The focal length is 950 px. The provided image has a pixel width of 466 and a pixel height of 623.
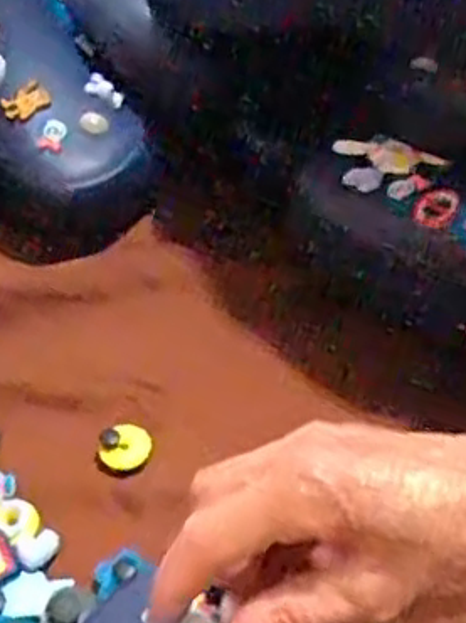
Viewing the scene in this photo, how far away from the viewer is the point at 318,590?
0.316m

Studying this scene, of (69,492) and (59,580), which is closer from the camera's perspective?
(59,580)

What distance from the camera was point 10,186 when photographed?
0.558 meters

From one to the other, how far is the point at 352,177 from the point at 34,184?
188 mm

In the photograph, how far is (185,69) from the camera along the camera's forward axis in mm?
562

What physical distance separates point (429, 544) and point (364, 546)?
0.020m

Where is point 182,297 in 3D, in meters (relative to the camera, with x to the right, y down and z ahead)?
(-0.029, -0.008, 0.533)

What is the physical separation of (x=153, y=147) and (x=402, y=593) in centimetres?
33.8

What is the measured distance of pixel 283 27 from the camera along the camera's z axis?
20.41 inches

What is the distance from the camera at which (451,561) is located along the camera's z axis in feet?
0.992

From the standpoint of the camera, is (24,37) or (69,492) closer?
(69,492)

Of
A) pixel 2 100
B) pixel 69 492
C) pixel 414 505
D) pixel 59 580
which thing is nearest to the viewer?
pixel 414 505

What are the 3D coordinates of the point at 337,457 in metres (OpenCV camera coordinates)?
(0.033, 0.046, 0.315)

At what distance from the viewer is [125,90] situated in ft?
1.891

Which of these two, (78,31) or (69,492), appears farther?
(78,31)

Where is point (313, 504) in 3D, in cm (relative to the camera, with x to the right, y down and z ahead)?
(2.5, 5.9, 30.6)

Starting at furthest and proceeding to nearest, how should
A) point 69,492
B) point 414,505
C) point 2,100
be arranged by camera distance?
point 2,100, point 69,492, point 414,505

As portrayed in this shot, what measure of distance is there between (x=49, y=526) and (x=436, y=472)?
0.199 metres

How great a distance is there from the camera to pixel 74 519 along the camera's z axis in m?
0.449

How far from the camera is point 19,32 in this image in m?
0.559

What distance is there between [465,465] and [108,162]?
1.034ft

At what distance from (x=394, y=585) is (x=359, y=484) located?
0.103 feet

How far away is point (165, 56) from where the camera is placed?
0.569 m
